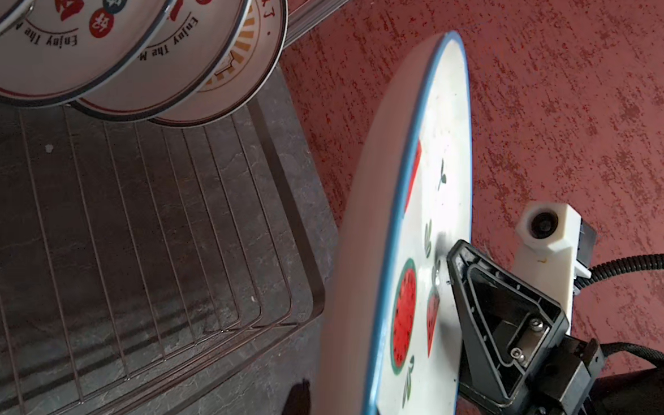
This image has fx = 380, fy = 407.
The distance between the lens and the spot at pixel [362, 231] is 7.3 cm.
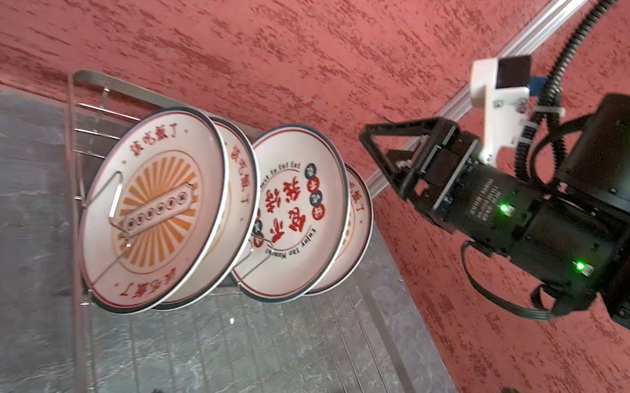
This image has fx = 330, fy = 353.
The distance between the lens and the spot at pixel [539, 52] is 67.4 cm.
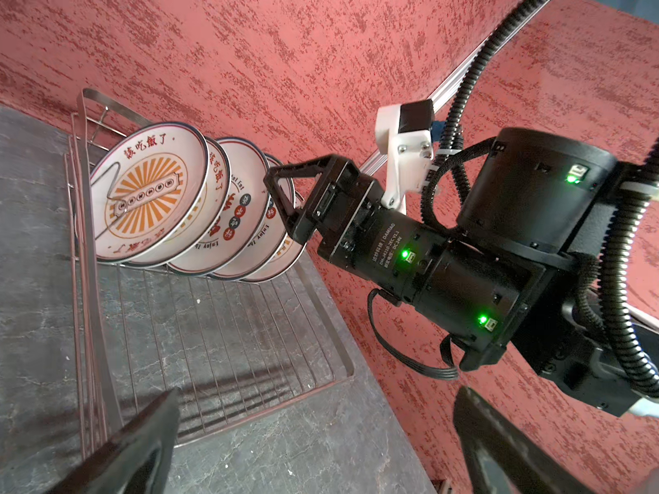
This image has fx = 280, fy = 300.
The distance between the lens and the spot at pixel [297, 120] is 63.7 cm.
